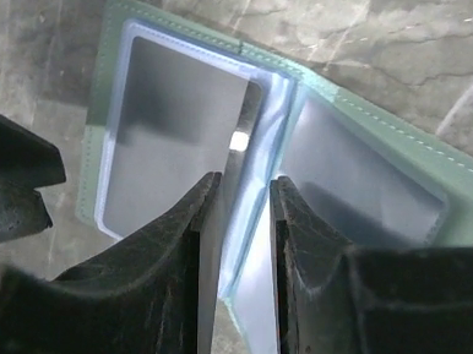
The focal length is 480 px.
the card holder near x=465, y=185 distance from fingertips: 0.064 metres
